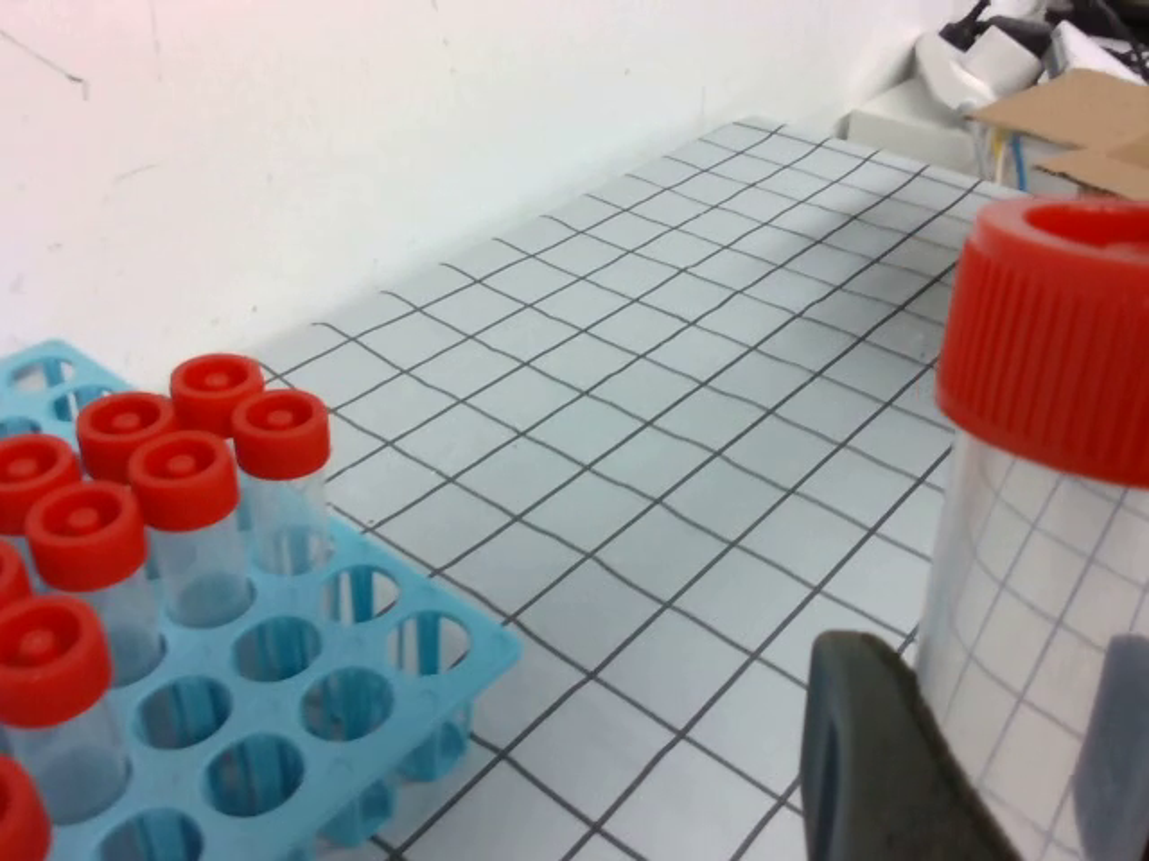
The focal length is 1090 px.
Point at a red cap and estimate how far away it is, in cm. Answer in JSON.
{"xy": [280, 426], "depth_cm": 35.7}
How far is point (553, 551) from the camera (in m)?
0.483
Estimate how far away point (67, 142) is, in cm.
47.2
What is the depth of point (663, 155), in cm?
89.1
